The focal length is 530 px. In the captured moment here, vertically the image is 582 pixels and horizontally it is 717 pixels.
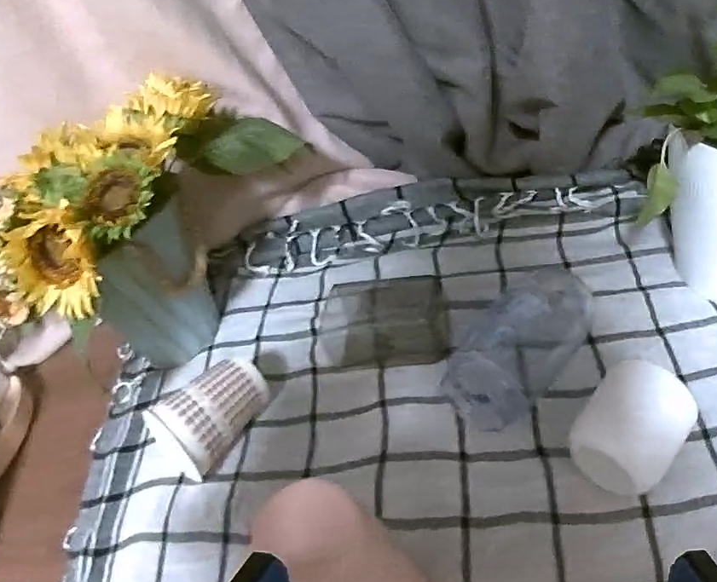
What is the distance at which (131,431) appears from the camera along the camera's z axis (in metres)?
0.476

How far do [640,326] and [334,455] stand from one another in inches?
10.45

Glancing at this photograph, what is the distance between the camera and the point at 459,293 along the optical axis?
1.555 feet

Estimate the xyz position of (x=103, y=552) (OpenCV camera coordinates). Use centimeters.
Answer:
(-23.1, 20.1, 37.3)

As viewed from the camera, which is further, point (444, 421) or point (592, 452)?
point (444, 421)

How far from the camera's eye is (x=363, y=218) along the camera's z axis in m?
0.577

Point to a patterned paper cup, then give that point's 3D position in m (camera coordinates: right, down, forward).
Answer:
(210, 416), at (-0.116, 0.090, 0.385)

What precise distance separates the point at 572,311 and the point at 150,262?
35.4 centimetres

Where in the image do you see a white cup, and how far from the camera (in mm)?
[632, 437], 254 mm

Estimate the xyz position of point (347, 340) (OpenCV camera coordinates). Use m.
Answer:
(-0.010, 0.044, 0.471)

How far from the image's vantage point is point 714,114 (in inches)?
11.32

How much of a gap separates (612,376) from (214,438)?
11.40 inches

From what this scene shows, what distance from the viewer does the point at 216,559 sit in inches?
13.26

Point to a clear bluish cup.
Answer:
(513, 356)

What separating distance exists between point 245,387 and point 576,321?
258 mm

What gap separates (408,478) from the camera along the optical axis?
34.0 centimetres

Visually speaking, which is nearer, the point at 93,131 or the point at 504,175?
the point at 93,131

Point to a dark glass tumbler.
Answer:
(388, 321)

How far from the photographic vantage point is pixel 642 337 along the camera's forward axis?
0.374 meters

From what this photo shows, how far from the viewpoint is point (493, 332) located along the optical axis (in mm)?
337

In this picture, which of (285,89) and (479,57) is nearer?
(479,57)
